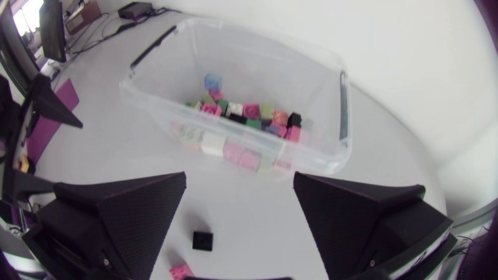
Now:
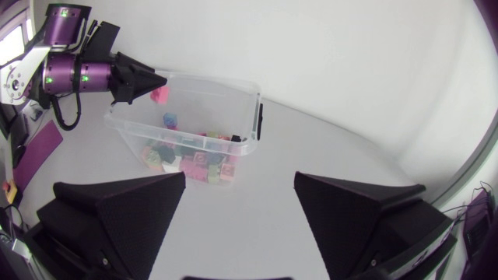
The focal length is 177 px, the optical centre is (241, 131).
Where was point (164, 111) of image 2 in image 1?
[206, 71]
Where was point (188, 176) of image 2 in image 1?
[233, 162]
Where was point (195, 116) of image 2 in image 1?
[248, 81]
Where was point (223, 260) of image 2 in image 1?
[261, 266]
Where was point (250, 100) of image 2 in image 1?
[328, 77]
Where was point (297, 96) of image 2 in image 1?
[362, 73]
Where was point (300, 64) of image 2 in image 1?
[373, 39]
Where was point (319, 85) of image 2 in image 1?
[388, 68]
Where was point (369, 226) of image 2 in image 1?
on the gripper
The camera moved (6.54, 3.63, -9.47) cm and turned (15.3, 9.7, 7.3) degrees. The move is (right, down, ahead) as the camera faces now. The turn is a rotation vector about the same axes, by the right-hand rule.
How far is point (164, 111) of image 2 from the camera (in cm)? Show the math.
In image 1: (206, 71)
Lens distortion: too large to triangulate
Estimated depth ≈ 43.7 cm
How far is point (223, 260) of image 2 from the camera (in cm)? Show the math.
In image 1: (261, 266)
Lens distortion: too large to triangulate
Estimated depth ≈ 26.5 cm
